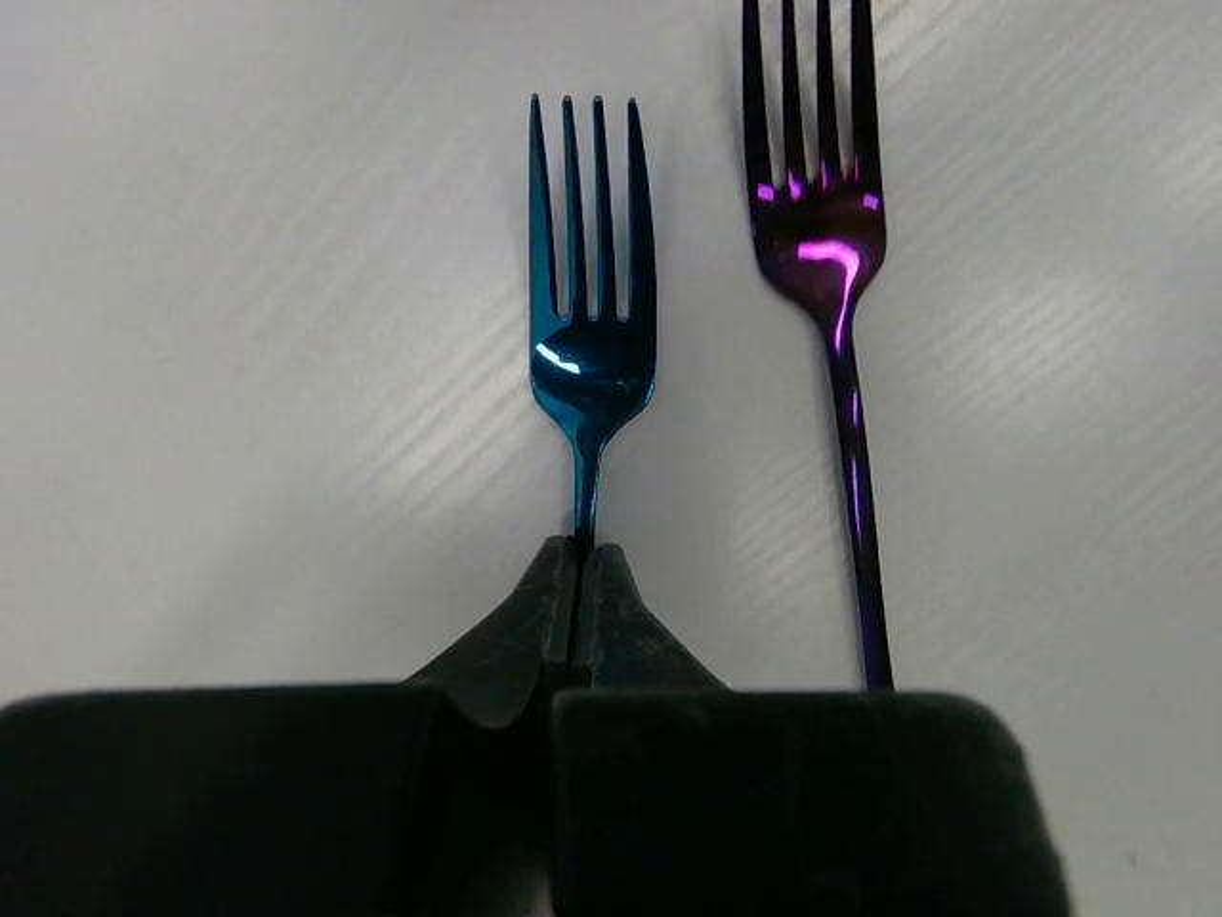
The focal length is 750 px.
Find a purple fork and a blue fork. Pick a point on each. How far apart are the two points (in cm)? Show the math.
Purple fork: at (816, 224), depth ≈ 13.4 cm
Blue fork: at (592, 358), depth ≈ 13.6 cm
Offset across the image ≈ 4.7 cm
Depth offset = 13.6 - 13.4 = 0.2 cm
Total distance = sqrt(offset across the image^2 + depth offset^2) = sqrt(4.7^2 + 0.2^2) = 4.7 cm
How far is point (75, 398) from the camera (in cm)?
15.2
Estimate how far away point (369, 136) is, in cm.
13.7
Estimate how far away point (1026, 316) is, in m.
0.139
